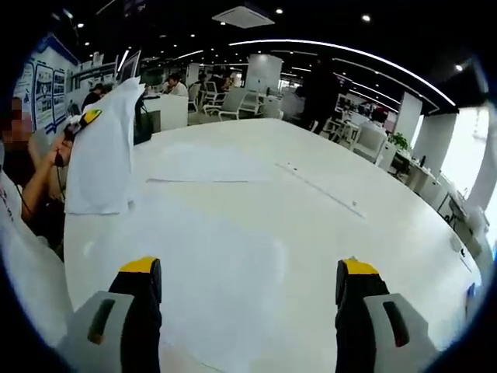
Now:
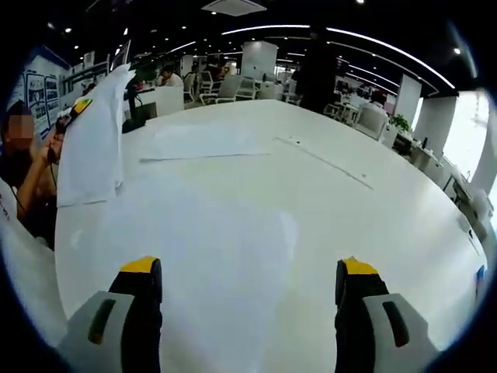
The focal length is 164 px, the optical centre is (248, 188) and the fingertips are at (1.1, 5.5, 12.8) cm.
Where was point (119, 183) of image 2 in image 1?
[129, 201]
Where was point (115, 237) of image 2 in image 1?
[127, 250]
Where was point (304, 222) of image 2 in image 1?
[296, 249]
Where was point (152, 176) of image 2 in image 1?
[160, 195]
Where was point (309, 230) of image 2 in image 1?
[300, 256]
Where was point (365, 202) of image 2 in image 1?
[354, 231]
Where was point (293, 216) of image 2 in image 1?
[285, 243]
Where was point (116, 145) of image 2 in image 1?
[128, 163]
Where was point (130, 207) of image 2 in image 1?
[138, 223]
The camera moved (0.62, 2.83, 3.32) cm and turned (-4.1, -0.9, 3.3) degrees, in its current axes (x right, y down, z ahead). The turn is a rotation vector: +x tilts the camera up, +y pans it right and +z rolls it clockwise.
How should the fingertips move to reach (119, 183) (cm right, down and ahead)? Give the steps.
Match in image 1: (129, 201)
Lens distortion: too large to triangulate
Depth by eye: about 21.5 cm
Right of the camera: about -22.1 cm
Down from the camera: about -0.8 cm
Offset = (right, down, depth) - fingertips = (-22.1, -0.8, 21.5) - (1.1, 5.5, 12.8) = (-23.2, -6.3, 8.7) cm
If I closed now, would that point be between the fingertips? no
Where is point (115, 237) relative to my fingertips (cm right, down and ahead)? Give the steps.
Match in image 1: (127, 250)
Lens distortion: too large to triangulate
Depth by eye: about 15.5 cm
Right of the camera: about -17.6 cm
Down from the camera: about 6.5 cm
Offset = (right, down, depth) - fingertips = (-17.6, 6.5, 15.5) - (1.1, 5.5, 12.8) = (-18.7, 1.0, 2.7) cm
If I closed now, would that point be between the fingertips? no
